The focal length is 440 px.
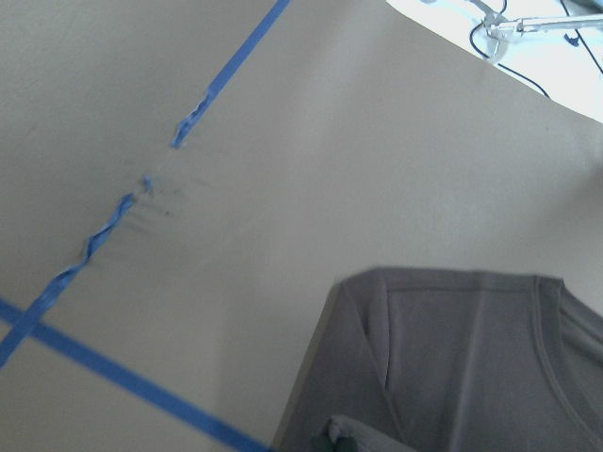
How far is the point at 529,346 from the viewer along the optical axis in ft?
1.067

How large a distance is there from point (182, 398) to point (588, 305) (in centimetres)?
31.9

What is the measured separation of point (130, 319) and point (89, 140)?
0.131 metres

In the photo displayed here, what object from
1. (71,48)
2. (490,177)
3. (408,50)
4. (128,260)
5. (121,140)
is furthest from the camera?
(408,50)

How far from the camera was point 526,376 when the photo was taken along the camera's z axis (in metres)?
0.315

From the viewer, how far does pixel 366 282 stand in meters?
0.313

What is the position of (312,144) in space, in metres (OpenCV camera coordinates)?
(0.008, -0.067, 0.350)

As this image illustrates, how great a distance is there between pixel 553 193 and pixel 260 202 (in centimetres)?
26.6

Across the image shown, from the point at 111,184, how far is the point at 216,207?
0.234 ft

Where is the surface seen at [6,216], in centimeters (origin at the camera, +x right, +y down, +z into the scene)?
(-18.5, -0.8, 27.3)

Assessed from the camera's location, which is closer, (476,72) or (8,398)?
(8,398)

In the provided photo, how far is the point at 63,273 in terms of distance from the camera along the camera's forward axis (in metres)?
0.268

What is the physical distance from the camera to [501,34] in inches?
23.67

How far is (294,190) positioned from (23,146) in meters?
0.187

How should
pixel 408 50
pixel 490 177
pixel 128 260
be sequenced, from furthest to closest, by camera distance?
pixel 408 50 → pixel 490 177 → pixel 128 260

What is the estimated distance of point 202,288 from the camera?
28.4 cm

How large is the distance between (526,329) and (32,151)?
374 millimetres

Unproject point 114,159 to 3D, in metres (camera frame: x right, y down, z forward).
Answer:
(-0.130, -0.048, 0.304)

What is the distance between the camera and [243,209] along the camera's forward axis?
1.027 ft

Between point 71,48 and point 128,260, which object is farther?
point 71,48

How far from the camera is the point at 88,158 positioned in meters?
0.300

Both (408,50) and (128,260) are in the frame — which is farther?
(408,50)

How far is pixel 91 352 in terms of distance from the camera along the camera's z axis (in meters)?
0.255
